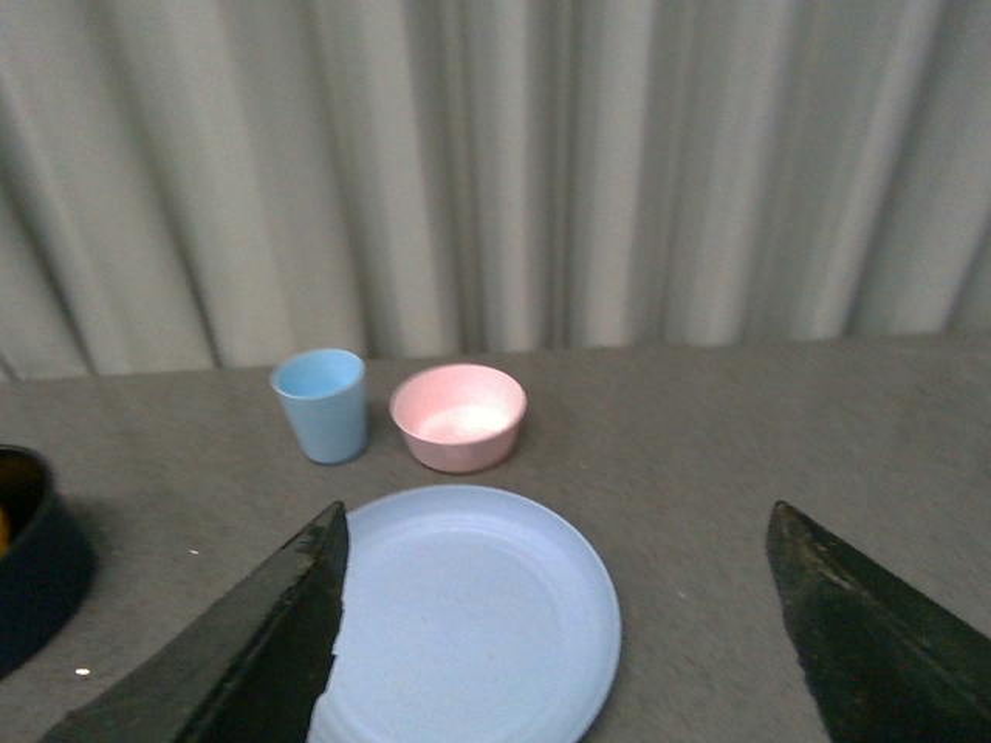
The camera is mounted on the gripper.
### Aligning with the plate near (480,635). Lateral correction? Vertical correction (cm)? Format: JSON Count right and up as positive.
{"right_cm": -1.9, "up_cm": -27.5}

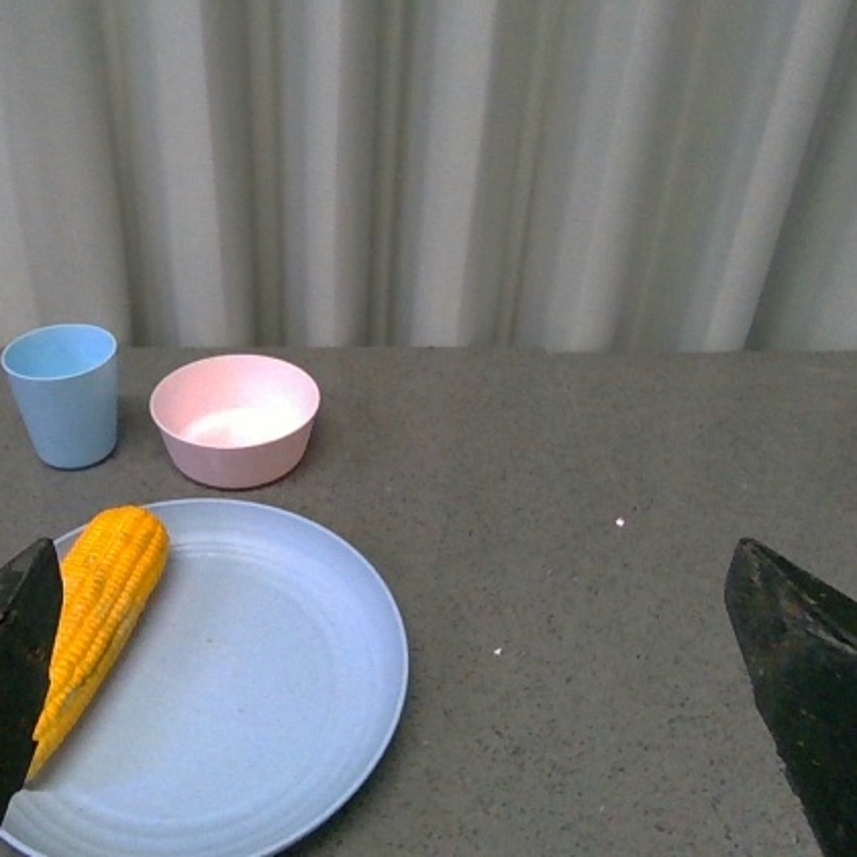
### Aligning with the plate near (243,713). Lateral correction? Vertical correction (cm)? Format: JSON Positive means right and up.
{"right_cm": -4.1, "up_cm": -27.0}

